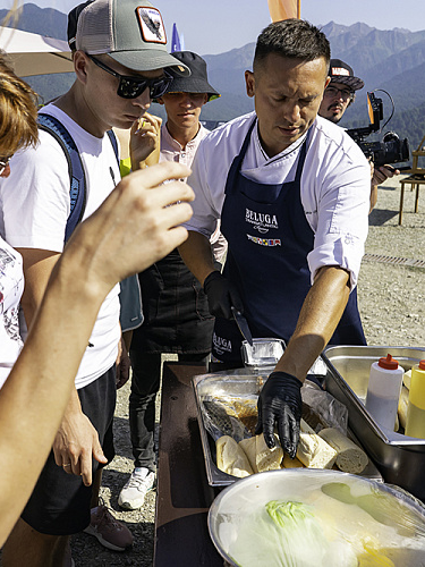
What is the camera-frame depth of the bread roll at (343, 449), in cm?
136.9
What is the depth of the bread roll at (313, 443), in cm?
136.1
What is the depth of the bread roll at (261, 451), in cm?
135.4
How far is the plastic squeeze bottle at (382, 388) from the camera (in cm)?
150.8
